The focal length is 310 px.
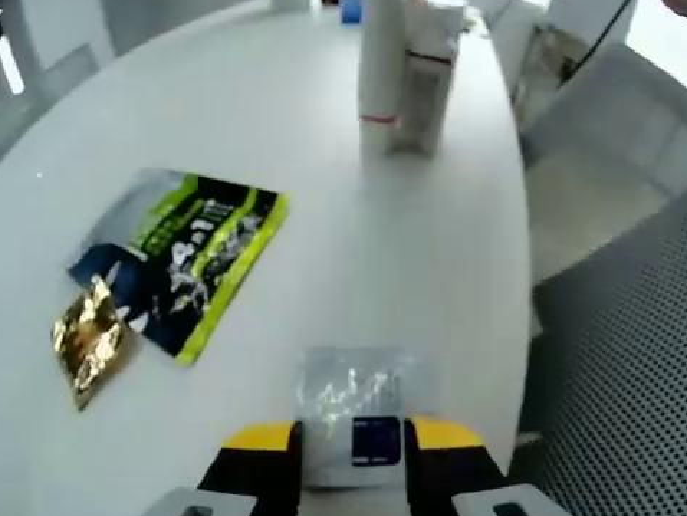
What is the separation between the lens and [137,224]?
0.605 feet

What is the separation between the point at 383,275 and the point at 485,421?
0.091m

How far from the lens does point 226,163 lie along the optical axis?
219 mm

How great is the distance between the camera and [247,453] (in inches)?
2.90

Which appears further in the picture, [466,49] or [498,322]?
[466,49]

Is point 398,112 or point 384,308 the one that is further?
point 398,112

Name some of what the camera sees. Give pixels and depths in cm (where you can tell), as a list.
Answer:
- tall white bottle (381, 38): 14.2 cm
- mesh chair (658, 384)
- clear sachet (351, 387)
- white tube-like container (433, 68): 15.9 cm
- gold packet (89, 339): 13.5 cm

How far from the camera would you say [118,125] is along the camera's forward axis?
295mm

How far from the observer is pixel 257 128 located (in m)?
0.246

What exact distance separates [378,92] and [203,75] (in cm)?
33.4

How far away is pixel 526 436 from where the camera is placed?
112 mm

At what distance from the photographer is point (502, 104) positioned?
0.295 meters

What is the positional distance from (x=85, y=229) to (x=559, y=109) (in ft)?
1.439

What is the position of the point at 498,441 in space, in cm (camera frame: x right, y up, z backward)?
(7.3, -8.3, -11.0)

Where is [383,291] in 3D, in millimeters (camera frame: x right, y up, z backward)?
(20, -17, -155)

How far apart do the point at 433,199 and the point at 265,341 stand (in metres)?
0.136

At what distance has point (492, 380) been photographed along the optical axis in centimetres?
12.7

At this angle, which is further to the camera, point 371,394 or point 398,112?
point 398,112
